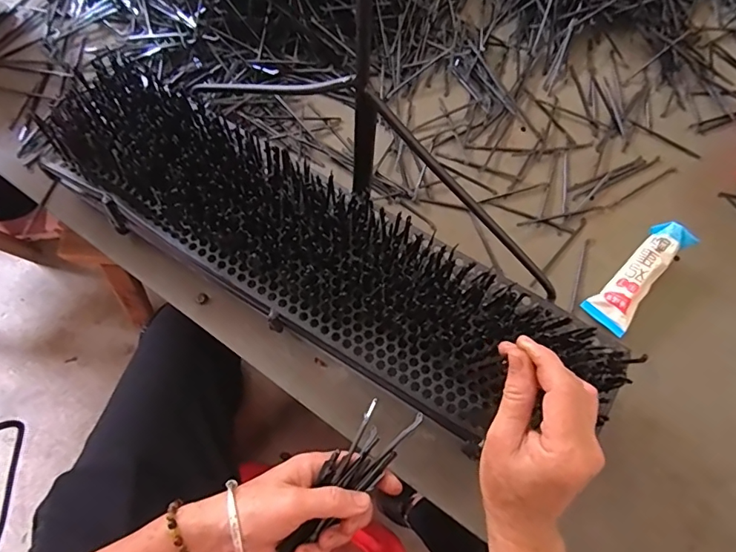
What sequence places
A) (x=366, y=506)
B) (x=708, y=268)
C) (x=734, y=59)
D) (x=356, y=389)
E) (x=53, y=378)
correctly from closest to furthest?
1. (x=366, y=506)
2. (x=356, y=389)
3. (x=708, y=268)
4. (x=734, y=59)
5. (x=53, y=378)

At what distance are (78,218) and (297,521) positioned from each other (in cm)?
44.8

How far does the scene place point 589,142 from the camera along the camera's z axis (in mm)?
599

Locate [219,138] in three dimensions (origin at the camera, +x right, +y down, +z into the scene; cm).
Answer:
(-14.0, -12.9, 44.5)

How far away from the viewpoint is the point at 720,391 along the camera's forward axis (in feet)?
1.63

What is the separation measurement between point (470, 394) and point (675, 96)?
1.670ft

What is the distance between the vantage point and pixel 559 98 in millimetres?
621

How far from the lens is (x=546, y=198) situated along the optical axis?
0.57 metres

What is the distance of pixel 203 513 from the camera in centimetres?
34.5

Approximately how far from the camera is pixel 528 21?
0.65 m

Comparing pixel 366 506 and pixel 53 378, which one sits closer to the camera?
pixel 366 506

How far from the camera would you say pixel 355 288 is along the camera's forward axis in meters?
0.44

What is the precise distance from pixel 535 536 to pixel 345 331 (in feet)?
0.70

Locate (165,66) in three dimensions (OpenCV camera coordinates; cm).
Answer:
(-26.8, -27.6, 62.1)

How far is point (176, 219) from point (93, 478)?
0.28 m

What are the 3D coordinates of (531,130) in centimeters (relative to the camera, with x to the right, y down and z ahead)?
(20.4, -18.3, 60.1)

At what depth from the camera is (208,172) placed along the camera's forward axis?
434 mm

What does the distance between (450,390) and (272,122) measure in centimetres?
40.0

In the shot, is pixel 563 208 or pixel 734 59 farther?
pixel 734 59

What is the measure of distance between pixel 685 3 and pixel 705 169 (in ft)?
0.91

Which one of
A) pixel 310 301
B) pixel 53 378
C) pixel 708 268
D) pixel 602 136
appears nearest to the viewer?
pixel 310 301

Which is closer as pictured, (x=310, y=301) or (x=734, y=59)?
(x=310, y=301)

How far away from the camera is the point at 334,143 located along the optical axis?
59.4 cm
